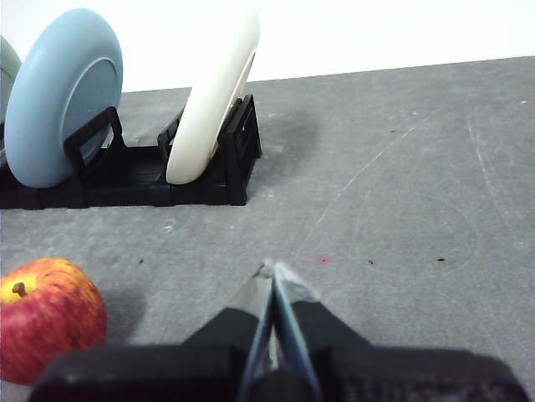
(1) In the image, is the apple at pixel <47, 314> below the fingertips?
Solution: yes
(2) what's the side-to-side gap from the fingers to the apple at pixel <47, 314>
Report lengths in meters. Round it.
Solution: left by 0.13
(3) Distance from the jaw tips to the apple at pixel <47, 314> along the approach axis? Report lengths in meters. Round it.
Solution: 0.06
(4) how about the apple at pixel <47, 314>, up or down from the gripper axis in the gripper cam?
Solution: down
